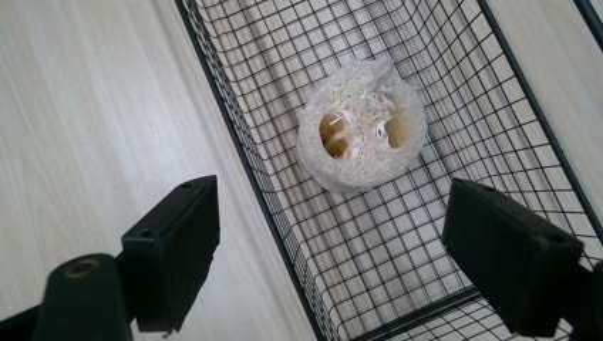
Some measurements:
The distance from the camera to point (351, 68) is 15 centimeters.
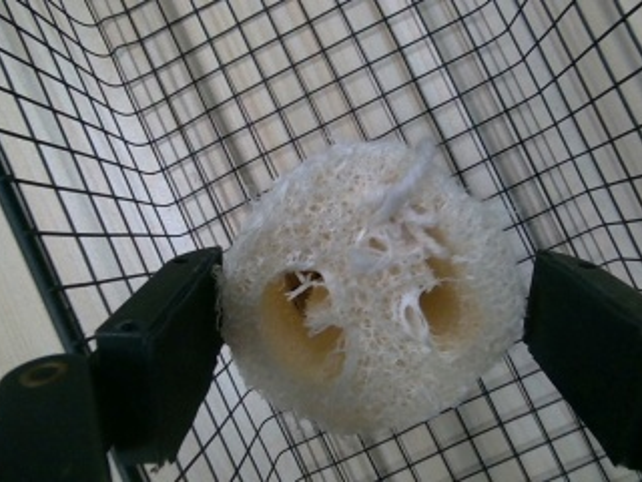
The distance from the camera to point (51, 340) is 18 centimeters.
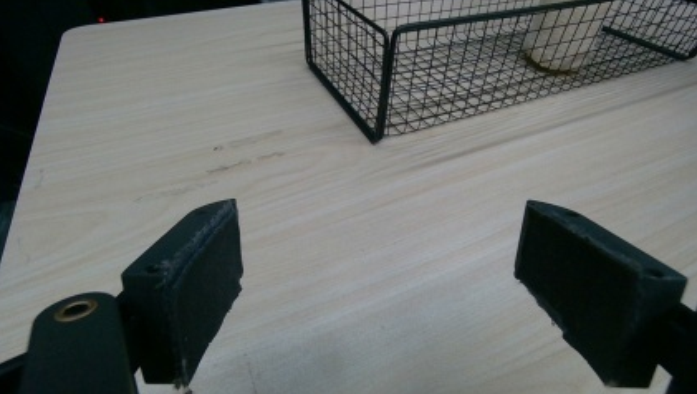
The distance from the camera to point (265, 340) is 16 centimeters.
